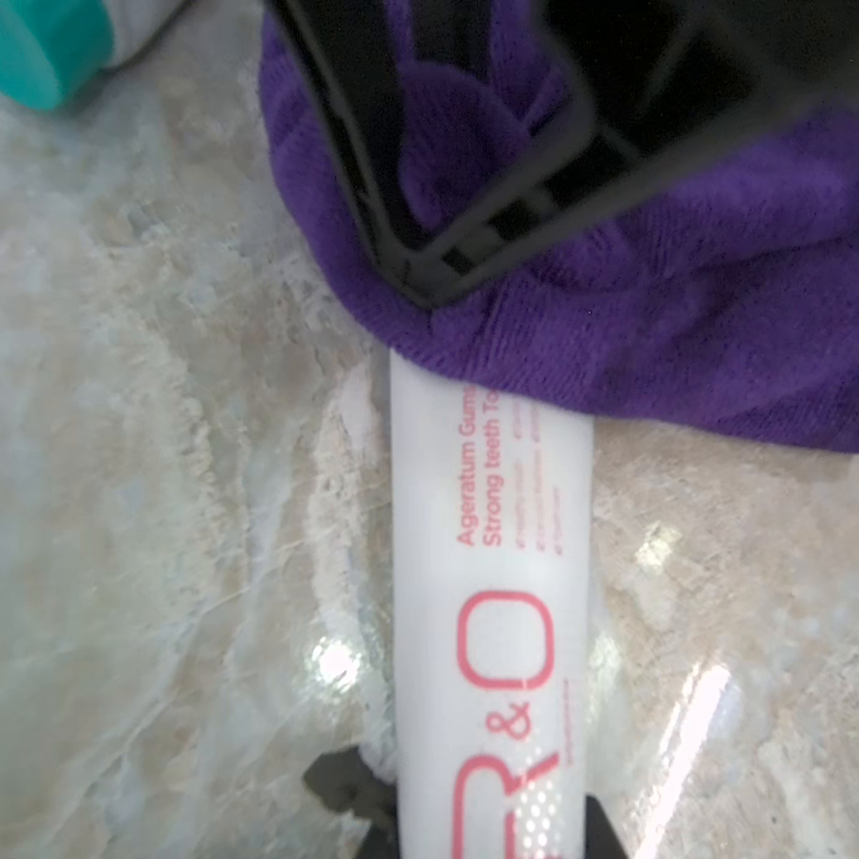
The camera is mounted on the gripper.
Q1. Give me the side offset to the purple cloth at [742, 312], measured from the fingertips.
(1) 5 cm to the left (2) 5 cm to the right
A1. (2) 5 cm to the right

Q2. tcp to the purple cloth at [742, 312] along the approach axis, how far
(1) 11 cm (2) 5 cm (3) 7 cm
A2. (2) 5 cm

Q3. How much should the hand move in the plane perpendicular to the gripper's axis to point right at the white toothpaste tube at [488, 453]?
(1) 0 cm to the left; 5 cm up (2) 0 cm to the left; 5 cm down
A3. (1) 0 cm to the left; 5 cm up

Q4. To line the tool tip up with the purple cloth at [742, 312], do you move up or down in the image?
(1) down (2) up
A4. (2) up

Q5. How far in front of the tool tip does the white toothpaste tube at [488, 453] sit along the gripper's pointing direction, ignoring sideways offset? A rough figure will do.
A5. 2 cm.

